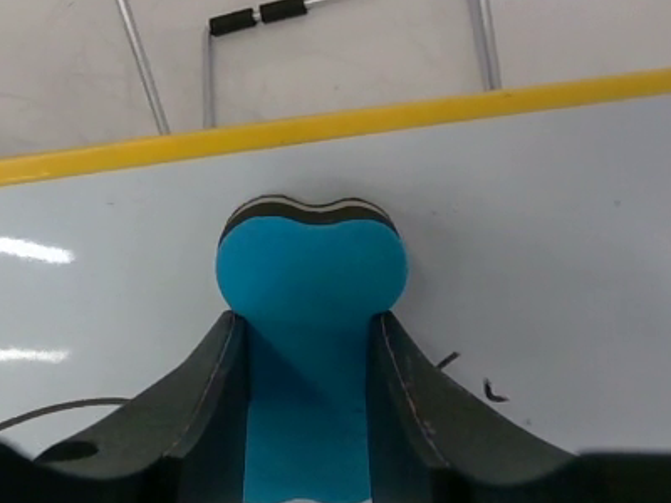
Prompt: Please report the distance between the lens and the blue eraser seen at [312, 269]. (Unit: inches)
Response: That's 5.3 in.

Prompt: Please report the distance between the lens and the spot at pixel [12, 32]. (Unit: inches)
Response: That's 16.6 in.

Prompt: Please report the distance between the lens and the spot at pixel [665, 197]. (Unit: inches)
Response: That's 6.4 in.

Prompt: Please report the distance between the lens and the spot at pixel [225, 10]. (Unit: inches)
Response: That's 15.1 in.

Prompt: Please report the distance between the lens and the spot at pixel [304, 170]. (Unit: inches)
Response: That's 5.9 in.

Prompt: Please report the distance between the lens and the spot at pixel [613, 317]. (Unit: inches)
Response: That's 6.7 in.

